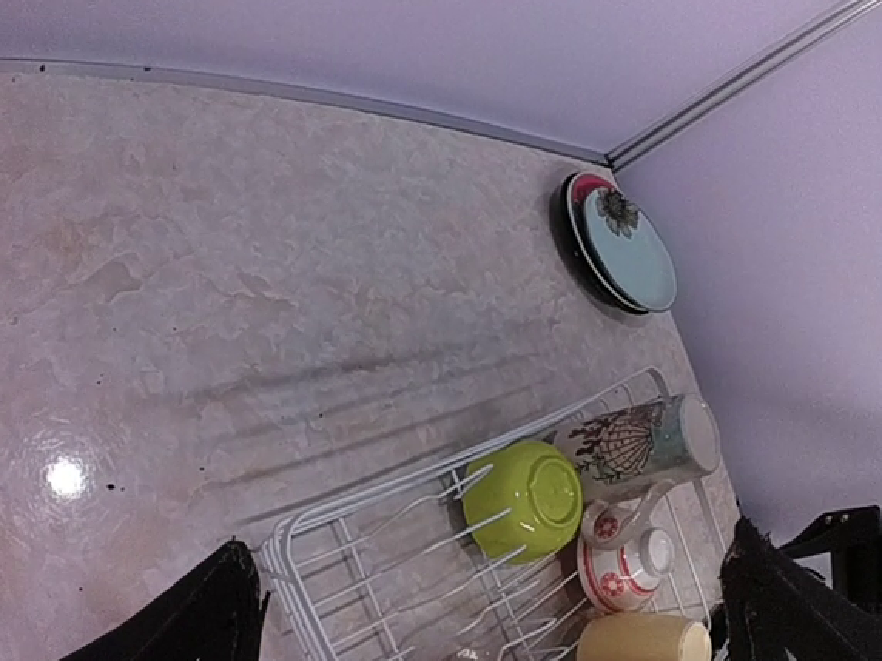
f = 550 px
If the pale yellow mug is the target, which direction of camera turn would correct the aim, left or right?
right
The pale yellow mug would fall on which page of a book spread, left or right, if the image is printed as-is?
right
